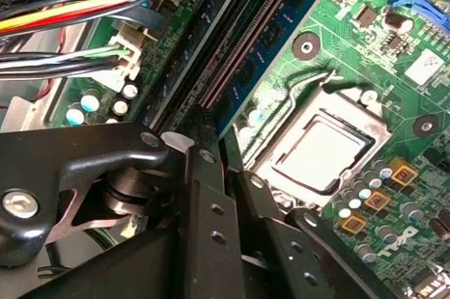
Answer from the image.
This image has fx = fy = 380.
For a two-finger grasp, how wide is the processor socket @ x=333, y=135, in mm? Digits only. 55
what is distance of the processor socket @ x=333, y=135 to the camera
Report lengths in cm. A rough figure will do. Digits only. 18
